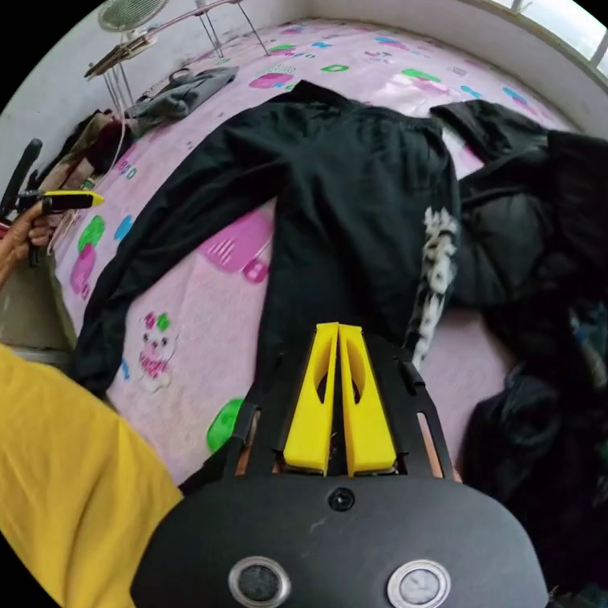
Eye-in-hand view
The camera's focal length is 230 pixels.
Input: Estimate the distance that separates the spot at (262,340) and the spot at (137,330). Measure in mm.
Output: 311mm
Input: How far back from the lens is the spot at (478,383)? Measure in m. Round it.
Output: 0.30m
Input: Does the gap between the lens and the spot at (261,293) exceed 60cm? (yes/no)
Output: No
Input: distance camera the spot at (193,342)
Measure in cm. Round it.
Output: 40cm
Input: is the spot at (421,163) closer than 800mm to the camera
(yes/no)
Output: Yes
